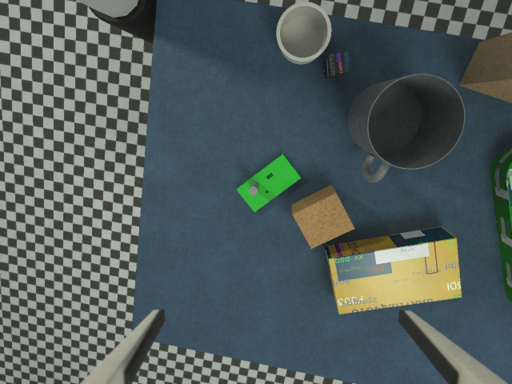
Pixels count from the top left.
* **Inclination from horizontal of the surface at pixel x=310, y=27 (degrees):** 0
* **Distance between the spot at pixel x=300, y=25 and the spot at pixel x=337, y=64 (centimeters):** 8.6
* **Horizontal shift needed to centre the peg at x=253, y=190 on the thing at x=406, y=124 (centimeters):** 20.5
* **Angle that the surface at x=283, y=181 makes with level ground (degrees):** 0
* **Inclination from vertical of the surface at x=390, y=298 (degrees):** 90
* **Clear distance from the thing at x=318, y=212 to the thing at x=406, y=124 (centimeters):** 4.1
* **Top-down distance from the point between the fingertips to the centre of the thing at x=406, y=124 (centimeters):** 15.3
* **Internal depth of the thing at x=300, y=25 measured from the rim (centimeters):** 3.8
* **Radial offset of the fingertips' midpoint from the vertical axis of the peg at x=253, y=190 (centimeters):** 5.3
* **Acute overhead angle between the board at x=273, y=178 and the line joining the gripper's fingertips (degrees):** 38
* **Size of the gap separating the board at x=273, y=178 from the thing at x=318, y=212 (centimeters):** 2.6
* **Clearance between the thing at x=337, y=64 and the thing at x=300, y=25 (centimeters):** 0.7
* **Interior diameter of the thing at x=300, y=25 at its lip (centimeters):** 5.7
